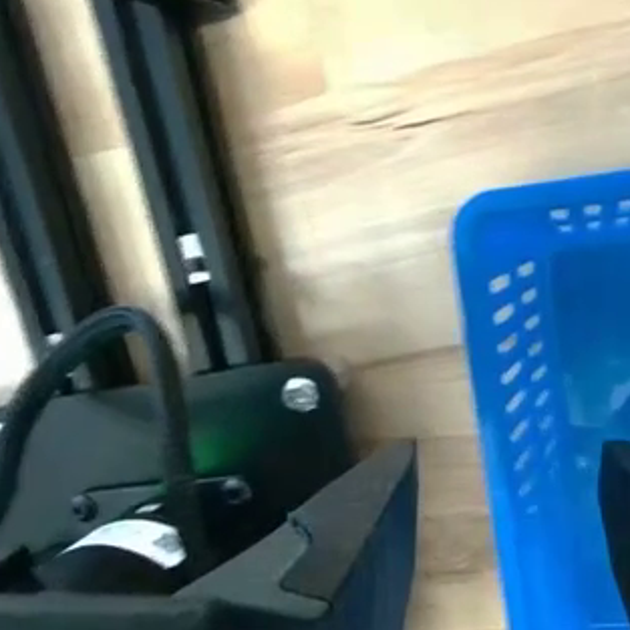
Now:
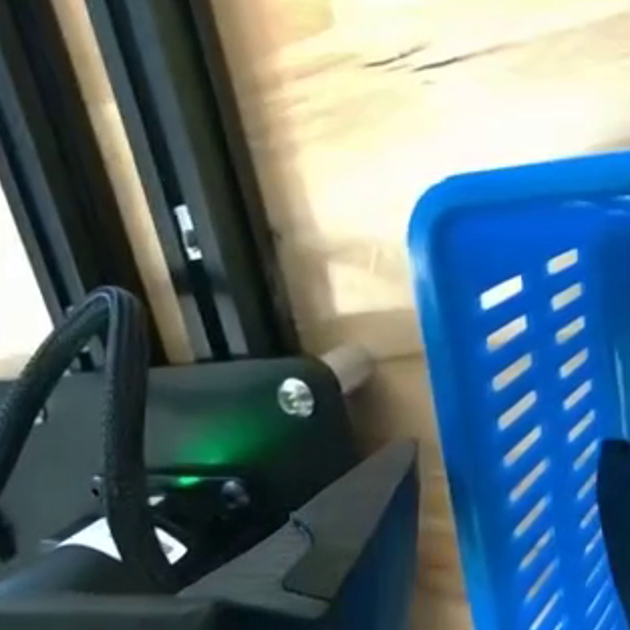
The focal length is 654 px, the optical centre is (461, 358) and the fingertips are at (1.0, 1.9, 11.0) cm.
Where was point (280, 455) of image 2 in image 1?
[280, 451]
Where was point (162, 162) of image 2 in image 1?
[174, 197]
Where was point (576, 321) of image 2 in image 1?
[534, 317]
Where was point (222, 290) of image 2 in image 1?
[225, 309]
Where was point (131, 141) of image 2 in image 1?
[143, 181]
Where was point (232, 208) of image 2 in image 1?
[231, 239]
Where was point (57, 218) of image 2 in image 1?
[50, 251]
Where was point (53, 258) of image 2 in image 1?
[40, 289]
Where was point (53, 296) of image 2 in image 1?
[36, 325]
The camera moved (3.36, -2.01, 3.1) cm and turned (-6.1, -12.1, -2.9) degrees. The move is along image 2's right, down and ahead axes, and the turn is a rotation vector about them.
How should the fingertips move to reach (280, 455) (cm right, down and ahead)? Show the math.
In image 1: (280, 451)
Lens distortion: small
Corrected for the turn = (280, 451) rotated by (6.1, 12.1, 2.9) degrees = (421, 373)
Disparity in x = 421 - 280 = 141 px
Pixels from centre = 421 - 461 = -40 px
Depth = (focal length × move right - pixels from centre × move ahead) / disparity = (654 × 3.36 - (-40) × 3.1) / 141 = (2197.44 - (-124)) / 141 = 2321.44 / 141 = 16.5 cm
Right of the camera = (x - centre x) × depth / focal length = (280 - 461) × 16.5 / 654 = -4.6 cm
Down from the camera = (y - centre y) × depth / focal length = (455 - 358) × 16.5 / 654 = 2.4 cm
Offset = (right, down, depth) - fingertips = (-4.6, 2.4, 16.5) - (1.0, 1.9, 11.0) = (-5.6, 0.5, 5.5) cm
Between the fingers? no
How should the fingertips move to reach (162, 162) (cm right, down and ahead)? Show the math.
In image 1: (174, 197)
Lens distortion: small
Corrected for the turn = (174, 197) rotated by (6.1, 12.1, 2.9) degrees = (330, 123)
Disparity in x = 330 - 162 = 168 px
Pixels from centre = 330 - 461 = -131 px
Depth = (focal length × move right - pixels from centre × move ahead) / disparity = (654 × 3.36 - (-131) × 3.1) / 168 = (2197.44 - (-406.1)) / 168 = 2603.54 / 168 = 15.5 cm
Right of the camera = (x - centre x) × depth / focal length = (162 - 461) × 15.5 / 654 = -7.1 cm
Down from the camera = (y - centre y) × depth / focal length = (162 - 358) × 15.5 / 654 = -4.6 cm
Offset = (right, down, depth) - fingertips = (-7.1, -4.6, 15.5) - (1.0, 1.9, 11.0) = (-8.1, -6.5, 4.5) cm
Between the fingers? no
